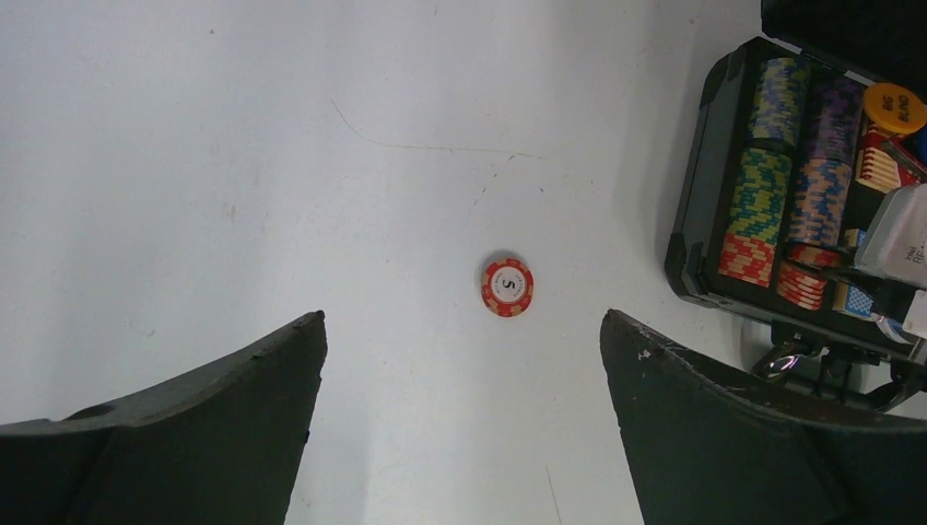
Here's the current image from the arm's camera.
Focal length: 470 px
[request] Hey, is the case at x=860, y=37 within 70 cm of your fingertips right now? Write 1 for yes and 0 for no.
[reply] 1
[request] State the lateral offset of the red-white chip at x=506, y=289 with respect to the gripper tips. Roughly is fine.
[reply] Estimate: 3 cm right.
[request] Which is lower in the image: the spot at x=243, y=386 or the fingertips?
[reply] The spot at x=243, y=386 is lower in the image.
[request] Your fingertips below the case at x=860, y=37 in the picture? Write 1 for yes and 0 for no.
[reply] 1.
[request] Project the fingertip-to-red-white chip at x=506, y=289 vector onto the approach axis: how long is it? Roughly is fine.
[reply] About 13 cm, forward only.
